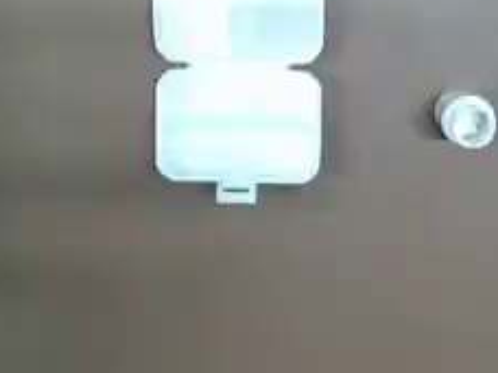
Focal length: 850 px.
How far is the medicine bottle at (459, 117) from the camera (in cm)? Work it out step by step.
Actual span ~ 4.1 cm
Edge pixels: (433, 111), (496, 127)
Apparent span = sqrt((496 - 433)**2 + (127 - 111)**2) = 65 px
Depth = focal length * actual span / apparent span = 850 * 4.1 / 65 = 53.6 cm
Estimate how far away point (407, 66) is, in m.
0.57
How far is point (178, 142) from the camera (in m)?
0.57
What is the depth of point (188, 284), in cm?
61.5
